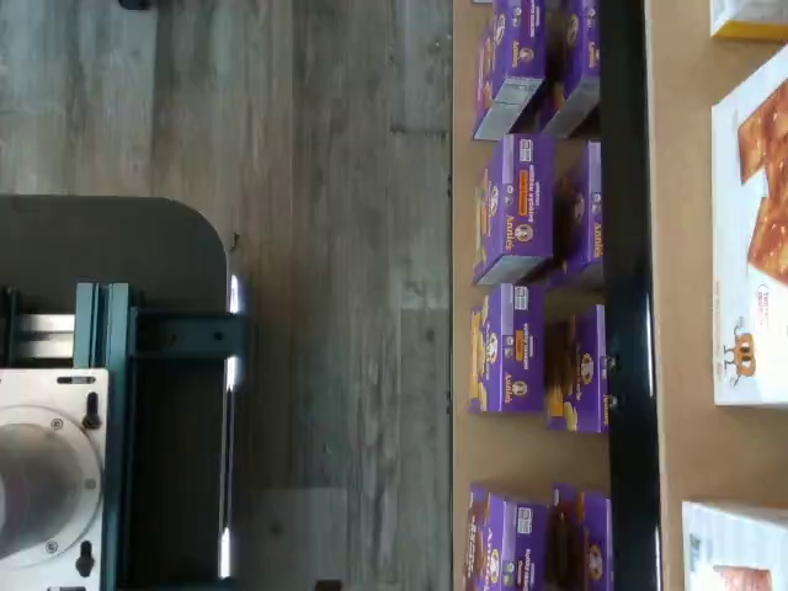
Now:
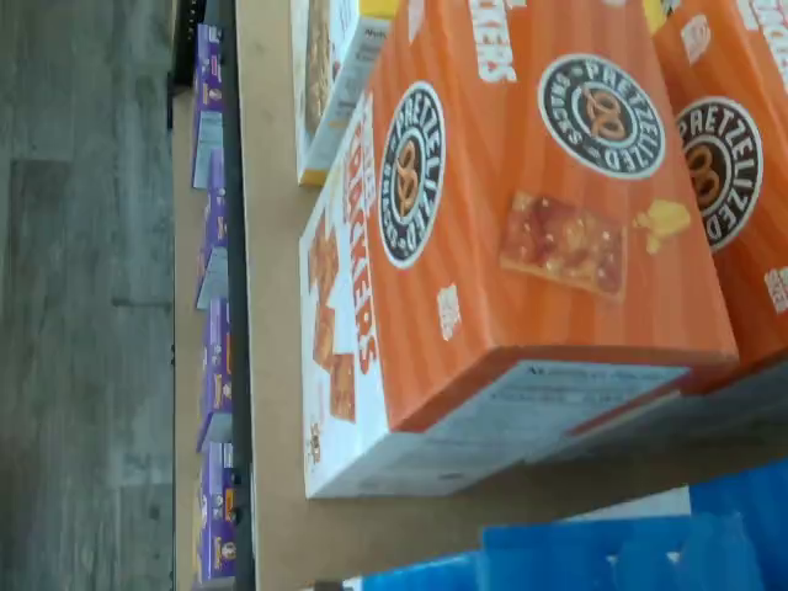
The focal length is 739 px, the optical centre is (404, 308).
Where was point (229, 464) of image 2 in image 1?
[523, 307]
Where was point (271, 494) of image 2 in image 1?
[678, 396]
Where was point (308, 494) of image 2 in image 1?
[718, 400]
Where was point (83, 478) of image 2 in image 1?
[368, 298]
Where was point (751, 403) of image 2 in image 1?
out of view
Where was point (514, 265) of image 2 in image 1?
out of view
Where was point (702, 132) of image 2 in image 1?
out of view
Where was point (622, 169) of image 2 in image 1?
out of view
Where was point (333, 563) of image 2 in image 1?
[741, 473]
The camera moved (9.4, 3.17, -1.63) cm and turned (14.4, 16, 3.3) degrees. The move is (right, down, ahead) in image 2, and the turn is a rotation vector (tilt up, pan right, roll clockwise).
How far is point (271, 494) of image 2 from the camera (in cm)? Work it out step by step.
Same point in image 1: (678, 396)
Lens distortion: small
Without the rotation = (678, 396) rotated by (-14.4, -16, -3.3) degrees = (478, 573)
Shift in x = 478 - 271 = 207 px
Pixels from centre = 478 - 404 = 74 px
Depth = (focal length × move right - pixels from centre × move ahead) / shift = (739 × 9.4 - 74 × (-1.63)) / 207 = (6946.6 - (-120.62)) / 207 = 7067.22 / 207 = 34.1 cm
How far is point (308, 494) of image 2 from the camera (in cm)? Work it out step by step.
Same point in image 1: (718, 400)
Lens distortion: small
Without the rotation = (718, 400) rotated by (-14.4, -16, -3.3) degrees = (515, 572)
Shift in x = 515 - 308 = 207 px
Pixels from centre = 515 - 404 = 111 px
Depth = (focal length × move right - pixels from centre × move ahead) / shift = (739 × 9.4 - 111 × (-1.63)) / 207 = (6946.6 - (-180.93)) / 207 = 7127.53 / 207 = 34.4 cm
